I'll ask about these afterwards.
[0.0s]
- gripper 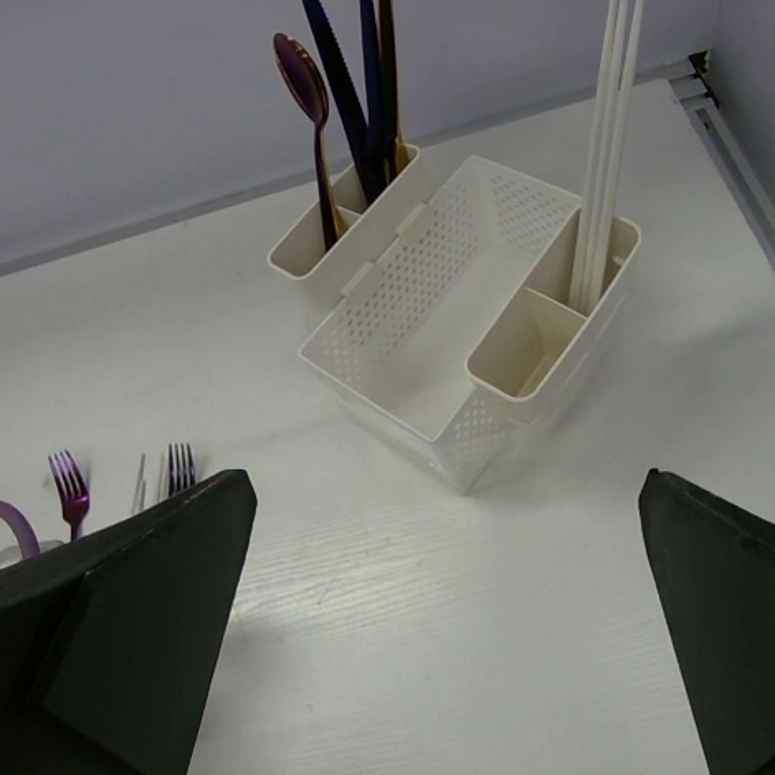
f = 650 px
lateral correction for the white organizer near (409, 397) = left
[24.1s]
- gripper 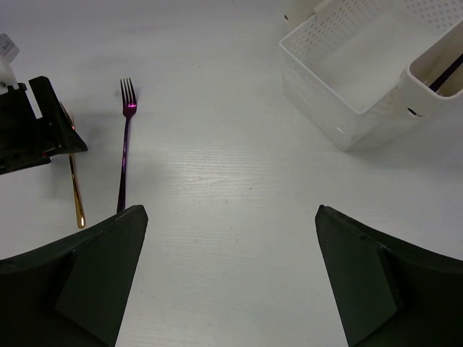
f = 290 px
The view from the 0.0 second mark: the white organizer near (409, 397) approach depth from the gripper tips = 9.8 in
